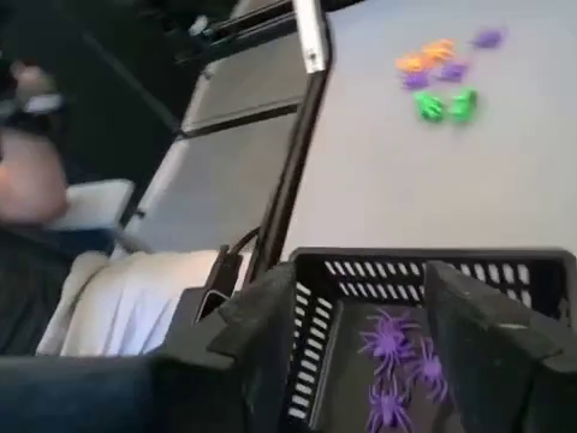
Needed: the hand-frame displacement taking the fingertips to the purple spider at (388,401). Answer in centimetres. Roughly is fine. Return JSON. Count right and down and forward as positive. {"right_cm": 3, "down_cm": 12, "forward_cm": 8}
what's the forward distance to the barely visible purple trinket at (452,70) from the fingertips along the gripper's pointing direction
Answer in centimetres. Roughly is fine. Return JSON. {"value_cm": 28}
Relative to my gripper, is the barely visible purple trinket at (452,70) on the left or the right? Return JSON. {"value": "right"}
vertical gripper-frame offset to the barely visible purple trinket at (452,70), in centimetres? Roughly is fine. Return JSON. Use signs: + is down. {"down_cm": -6}
